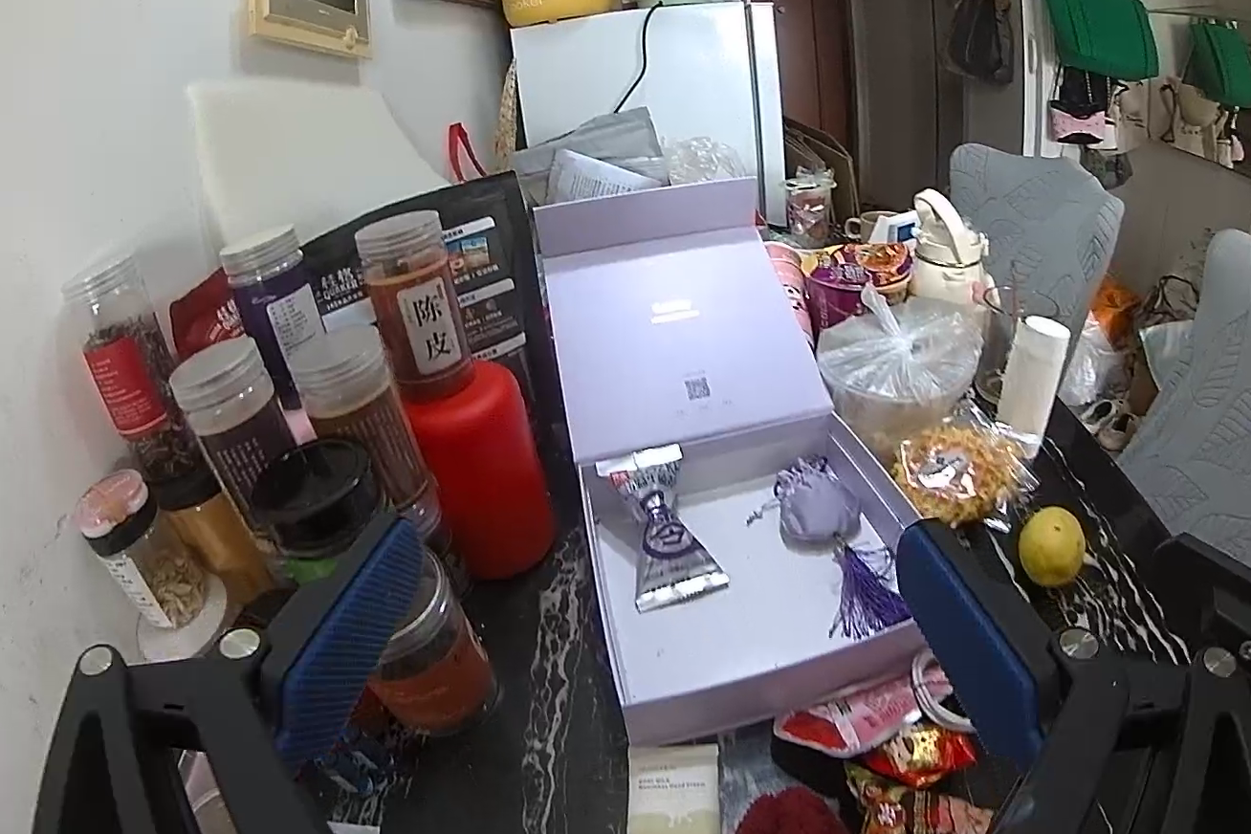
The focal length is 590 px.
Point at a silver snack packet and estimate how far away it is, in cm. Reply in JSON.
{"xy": [674, 571], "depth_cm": 39.8}
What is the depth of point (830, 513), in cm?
41.8
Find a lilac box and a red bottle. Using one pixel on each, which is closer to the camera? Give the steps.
Lilac box: pixel (680, 338), depth ~ 52.2 cm
Red bottle: pixel (472, 437), depth ~ 37.1 cm
Depths: 37.1 < 52.2
Closer to the camera: red bottle
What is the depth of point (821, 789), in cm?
25.3
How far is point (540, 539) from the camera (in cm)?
43.5
